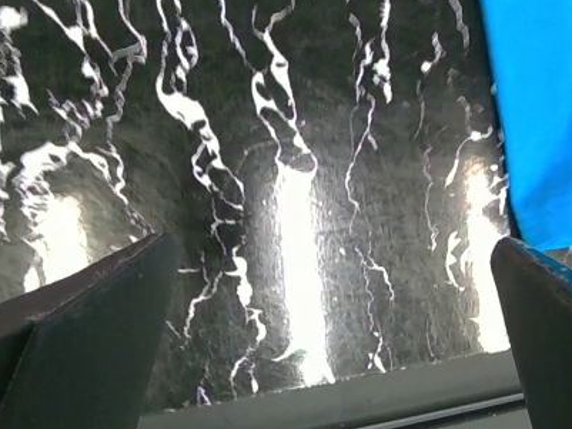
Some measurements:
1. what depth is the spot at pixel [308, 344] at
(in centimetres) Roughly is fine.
35 centimetres
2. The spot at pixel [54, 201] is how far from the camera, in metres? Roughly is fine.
0.32 metres
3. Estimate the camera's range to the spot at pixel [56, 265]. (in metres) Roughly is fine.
0.32 metres
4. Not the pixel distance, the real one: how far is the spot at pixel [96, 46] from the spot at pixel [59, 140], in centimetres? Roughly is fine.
6 centimetres
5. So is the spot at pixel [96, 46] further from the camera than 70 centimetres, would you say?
No
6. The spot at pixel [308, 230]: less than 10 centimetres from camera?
No
